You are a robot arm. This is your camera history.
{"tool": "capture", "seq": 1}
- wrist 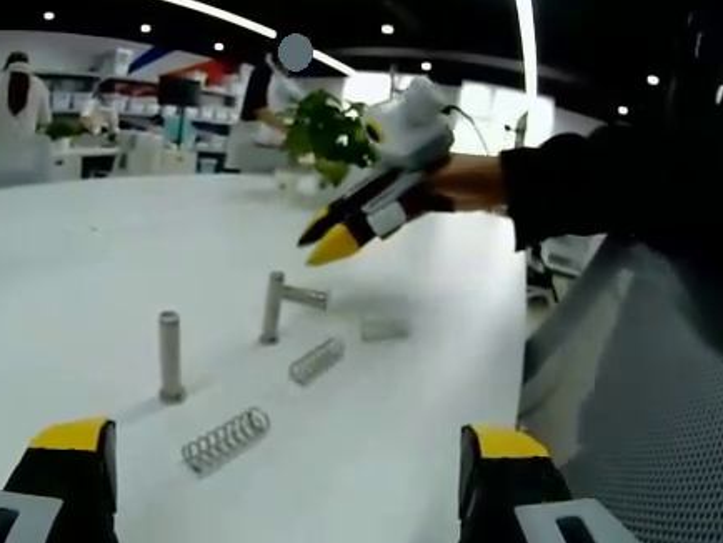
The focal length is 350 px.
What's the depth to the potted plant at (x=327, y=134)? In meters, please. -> 0.88m
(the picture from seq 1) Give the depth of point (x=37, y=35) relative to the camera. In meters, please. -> 2.18m
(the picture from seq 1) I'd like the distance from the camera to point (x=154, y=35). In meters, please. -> 3.43m
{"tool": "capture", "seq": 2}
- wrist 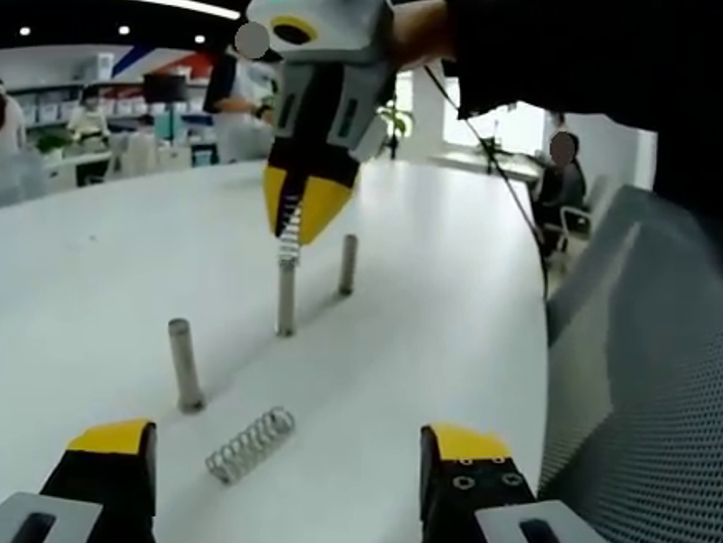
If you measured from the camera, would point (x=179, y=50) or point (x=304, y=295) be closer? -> point (x=304, y=295)
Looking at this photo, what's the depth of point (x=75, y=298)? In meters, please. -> 0.26m
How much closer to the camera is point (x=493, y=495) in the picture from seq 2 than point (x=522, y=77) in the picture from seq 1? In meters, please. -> 3.89m
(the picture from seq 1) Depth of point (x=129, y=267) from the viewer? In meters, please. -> 0.34m
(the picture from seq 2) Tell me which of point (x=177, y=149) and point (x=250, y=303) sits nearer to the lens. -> point (x=250, y=303)
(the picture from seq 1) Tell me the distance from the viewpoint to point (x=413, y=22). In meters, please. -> 3.49m
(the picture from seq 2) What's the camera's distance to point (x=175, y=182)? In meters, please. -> 0.92m
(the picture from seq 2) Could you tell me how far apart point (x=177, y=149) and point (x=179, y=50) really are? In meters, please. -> 2.57m
